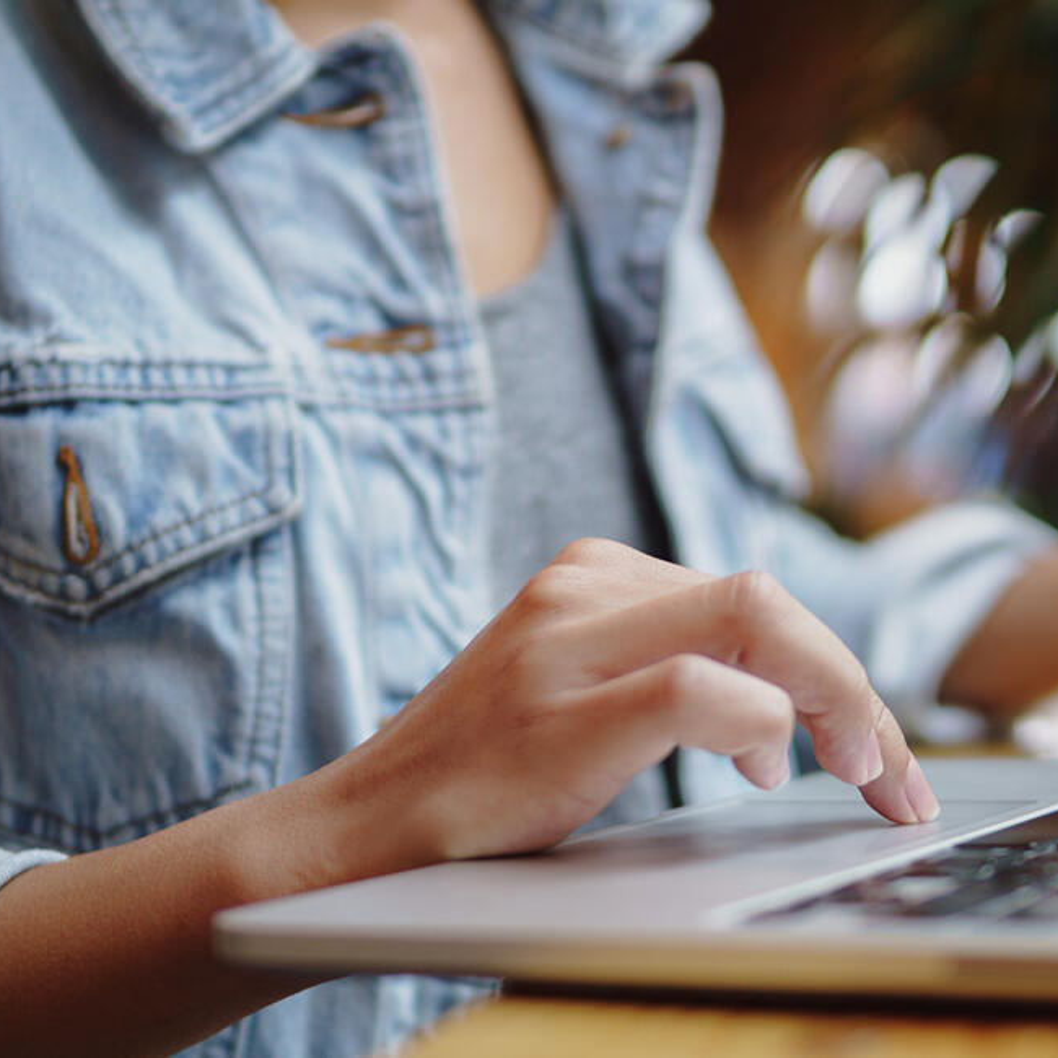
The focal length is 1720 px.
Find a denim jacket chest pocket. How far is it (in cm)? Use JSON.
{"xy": [113, 596], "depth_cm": 46.8}
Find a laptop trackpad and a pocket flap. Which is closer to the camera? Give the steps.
Laptop trackpad: at (773, 834), depth: about 36.6 cm
Pocket flap: at (111, 490), depth: about 47.0 cm
Compare the depths: 36.6 < 47.0
Closer: laptop trackpad
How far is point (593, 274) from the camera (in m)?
0.675
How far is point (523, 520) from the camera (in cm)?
60.7
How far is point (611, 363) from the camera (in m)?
0.678
